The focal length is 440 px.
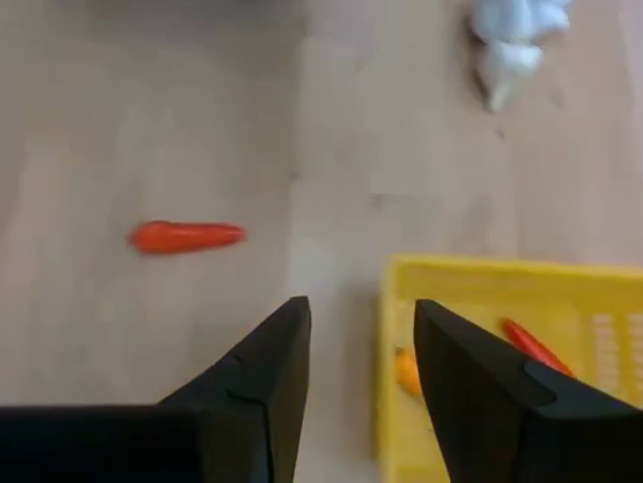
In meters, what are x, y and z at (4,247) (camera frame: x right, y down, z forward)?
(-0.156, 0.003, 0.212)

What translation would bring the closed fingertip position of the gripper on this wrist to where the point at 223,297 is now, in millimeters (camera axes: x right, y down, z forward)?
(-62, 9, 115)

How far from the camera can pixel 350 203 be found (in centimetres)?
24.8

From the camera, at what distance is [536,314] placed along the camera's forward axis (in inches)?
9.76

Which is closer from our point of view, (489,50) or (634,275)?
(634,275)

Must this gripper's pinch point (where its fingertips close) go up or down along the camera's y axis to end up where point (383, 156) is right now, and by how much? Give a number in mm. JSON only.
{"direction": "up", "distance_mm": 70}

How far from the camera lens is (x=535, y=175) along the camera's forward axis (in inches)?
10.75

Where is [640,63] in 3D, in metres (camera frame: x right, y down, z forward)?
(0.229, -0.127, 0.309)

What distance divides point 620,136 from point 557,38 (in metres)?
0.080

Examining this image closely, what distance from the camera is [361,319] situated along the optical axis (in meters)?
0.234

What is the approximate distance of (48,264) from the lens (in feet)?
0.701

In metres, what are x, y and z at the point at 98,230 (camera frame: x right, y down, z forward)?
(-0.114, -0.006, 0.221)

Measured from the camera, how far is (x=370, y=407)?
22.5 cm

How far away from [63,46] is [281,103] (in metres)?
0.124

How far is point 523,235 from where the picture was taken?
262mm

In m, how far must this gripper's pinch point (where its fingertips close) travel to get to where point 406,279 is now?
0.099

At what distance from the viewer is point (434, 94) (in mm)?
273

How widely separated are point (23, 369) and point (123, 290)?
5.6 cm

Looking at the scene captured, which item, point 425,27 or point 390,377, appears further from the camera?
point 425,27

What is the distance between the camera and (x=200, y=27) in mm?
256

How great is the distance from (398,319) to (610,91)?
22.5 cm

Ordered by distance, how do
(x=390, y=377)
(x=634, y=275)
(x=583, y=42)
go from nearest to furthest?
(x=390, y=377) < (x=634, y=275) < (x=583, y=42)

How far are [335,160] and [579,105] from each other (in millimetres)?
176

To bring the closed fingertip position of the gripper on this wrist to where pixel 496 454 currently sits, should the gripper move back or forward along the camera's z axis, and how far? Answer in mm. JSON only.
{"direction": "back", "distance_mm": 42}

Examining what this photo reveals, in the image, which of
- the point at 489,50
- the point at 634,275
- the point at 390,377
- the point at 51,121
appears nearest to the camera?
the point at 390,377

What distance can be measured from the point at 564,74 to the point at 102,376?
0.336 meters

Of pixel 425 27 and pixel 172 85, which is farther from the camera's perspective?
pixel 425 27
